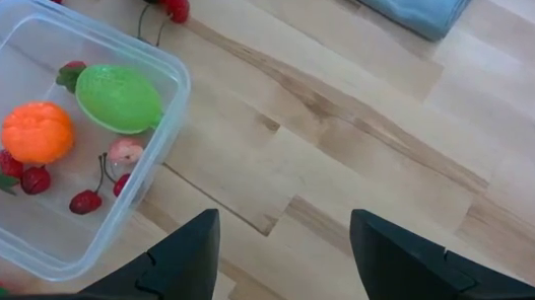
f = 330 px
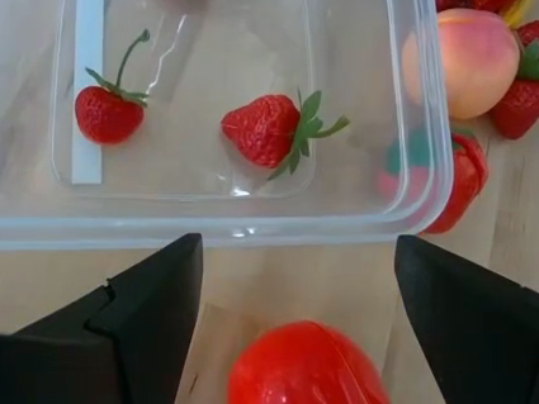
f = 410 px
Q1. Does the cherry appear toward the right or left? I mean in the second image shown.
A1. left

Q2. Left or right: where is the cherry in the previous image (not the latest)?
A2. left

